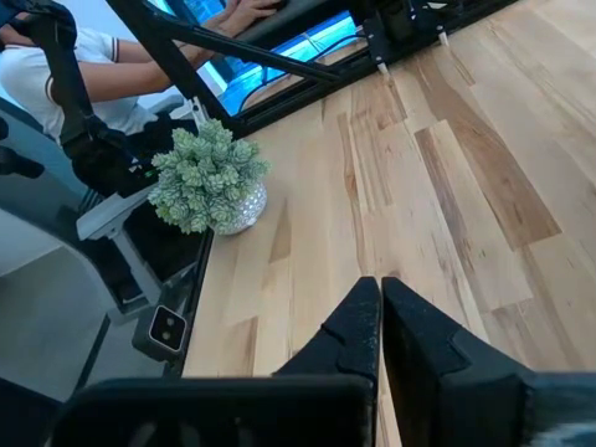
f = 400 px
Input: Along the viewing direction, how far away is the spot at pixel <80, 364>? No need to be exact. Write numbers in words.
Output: seventy-three inches
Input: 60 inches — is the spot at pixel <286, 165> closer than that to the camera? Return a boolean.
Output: true
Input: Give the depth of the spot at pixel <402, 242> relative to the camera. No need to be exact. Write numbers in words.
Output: sixteen inches
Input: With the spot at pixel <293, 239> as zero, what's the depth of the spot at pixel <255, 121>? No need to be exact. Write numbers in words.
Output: ten inches
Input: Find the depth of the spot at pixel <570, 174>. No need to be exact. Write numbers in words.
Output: fourteen inches
